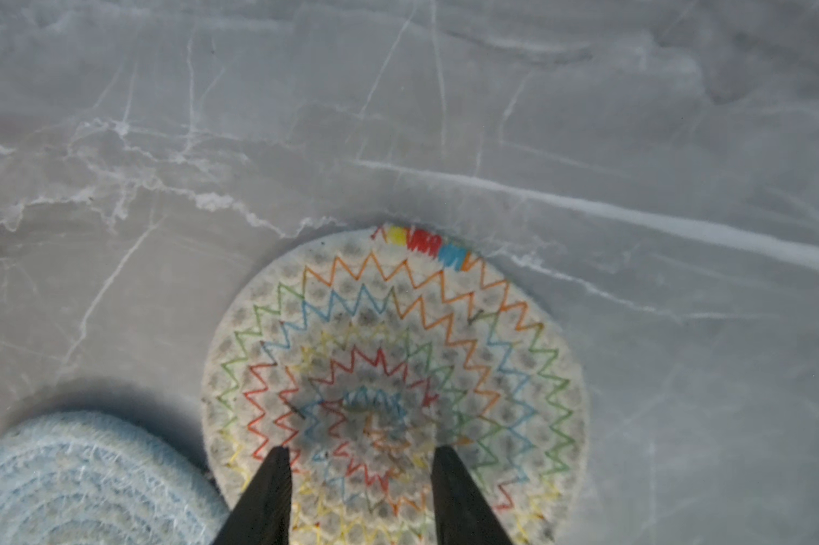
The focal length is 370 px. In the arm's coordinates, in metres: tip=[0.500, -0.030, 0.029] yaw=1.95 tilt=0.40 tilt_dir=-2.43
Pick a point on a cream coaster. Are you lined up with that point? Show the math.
Cream coaster: at (395, 348)
Going straight down, the gripper lands at: (367, 448)
Gap right in the picture ≈ 0.008 m
Gap up in the picture ≈ 0.027 m
Picture right, in the arm's axes = (cos(yaw), sin(yaw)) = (cos(1.95), sin(1.95)) = (-0.370, 0.929)
Picture up, in the arm's axes = (-sin(yaw), cos(yaw)) = (-0.929, -0.370)
Move = gap right · picture right + gap up · picture up = 0.008 · (-0.370, 0.929) + 0.027 · (-0.929, -0.370) = (-0.028, -0.003) m
New position = tip + move = (0.500, -0.030) + (-0.028, -0.003) = (0.472, -0.033) m
Length of the move = √((-0.028)² + (-0.003)²) = 0.028 m
Lined up (within 0.02 m)? 0.028 ≥ 0.02, so no
